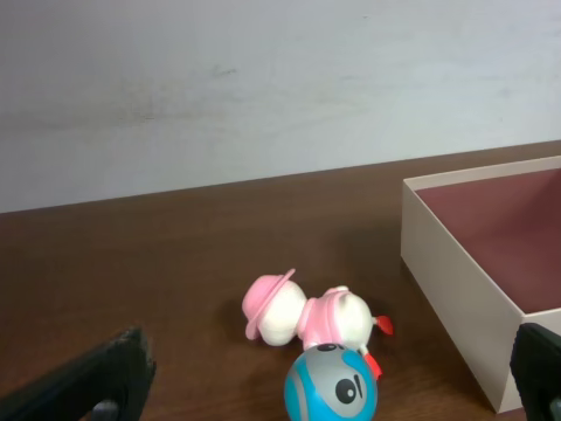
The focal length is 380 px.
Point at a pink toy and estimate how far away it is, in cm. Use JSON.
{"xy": [330, 319], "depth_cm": 28.4}
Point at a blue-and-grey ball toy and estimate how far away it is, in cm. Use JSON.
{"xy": [330, 381], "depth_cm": 21.9}
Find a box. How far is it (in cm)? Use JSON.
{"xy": [546, 244], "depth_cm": 41.3}
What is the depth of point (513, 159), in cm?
63.4
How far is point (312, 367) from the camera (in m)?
0.228
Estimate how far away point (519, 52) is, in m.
0.610
